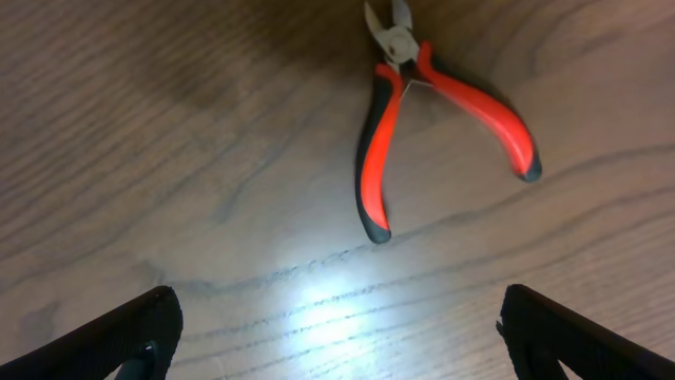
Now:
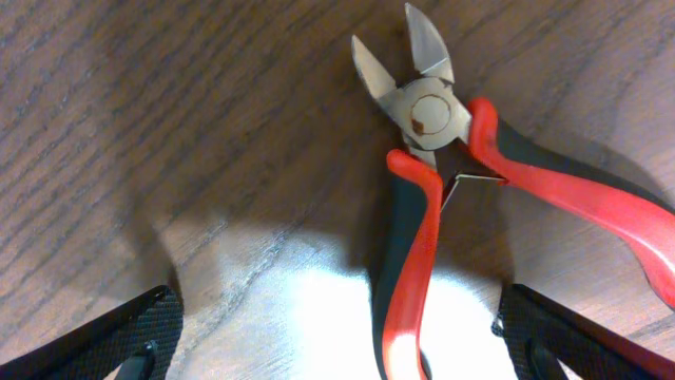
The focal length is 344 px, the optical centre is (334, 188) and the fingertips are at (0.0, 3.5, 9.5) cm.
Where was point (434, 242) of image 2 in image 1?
[394, 113]
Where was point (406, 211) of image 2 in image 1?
[382, 97]
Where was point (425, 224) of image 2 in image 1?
[391, 101]
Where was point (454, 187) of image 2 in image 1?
[408, 86]
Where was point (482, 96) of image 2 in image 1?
[427, 43]
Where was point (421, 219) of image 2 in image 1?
[389, 99]
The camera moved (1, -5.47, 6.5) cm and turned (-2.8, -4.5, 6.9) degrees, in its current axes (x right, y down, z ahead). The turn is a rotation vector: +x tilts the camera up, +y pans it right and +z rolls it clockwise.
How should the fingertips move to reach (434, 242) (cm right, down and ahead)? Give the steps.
In image 1: (394, 113)
Lens distortion: small
Without the rotation = (394, 113) rotated by (2.8, 4.5, -6.9) degrees = (412, 85)
Parallax in y = 85 - 242 = -157 px
Pixels from centre = 85 - 188 = -103 px
Depth = (focal length * move down - pixels from centre * move ahead) / parallax = (344 * (-5.47) - (-103) * 6.5) / (-157) = (-1881.68 - (-669.5)) / (-157) = -1212.18 / (-157) = 7.7 cm
Right of the camera = (x - centre x) * depth / focal length = (434 - 334) * 7.7 / 344 = 2.2 cm
Down from the camera = (y - centre y) * depth / focal length = (242 - 188) * 7.7 / 344 = 1.2 cm
From the fingertips = (right, down, depth) - fingertips = (2.2, 1.2, 7.7) - (0.0, 3.5, 9.5) = (2.2, -2.3, -1.8) cm
Between the fingers? no
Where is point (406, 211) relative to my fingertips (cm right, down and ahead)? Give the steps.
In image 1: (382, 97)
Lens distortion: small
Without the rotation = (382, 97) rotated by (2.8, 4.5, -6.9) degrees = (398, 71)
Parallax in y = 71 - 211 = -140 px
Pixels from centre = 71 - 188 = -117 px
Depth = (focal length * move down - pixels from centre * move ahead) / parallax = (344 * (-5.47) - (-117) * 6.5) / (-140) = (-1881.68 - (-760.5)) / (-140) = -1121.18 / (-140) = 8.0 cm
Right of the camera = (x - centre x) * depth / focal length = (406 - 334) * 8.0 / 344 = 1.7 cm
Down from the camera = (y - centre y) * depth / focal length = (211 - 188) * 8.0 / 344 = 0.5 cm
From the fingertips = (right, down, depth) - fingertips = (1.7, 0.5, 8.0) - (0.0, 3.5, 9.5) = (1.7, -3.0, -1.5) cm
Between the fingers? no
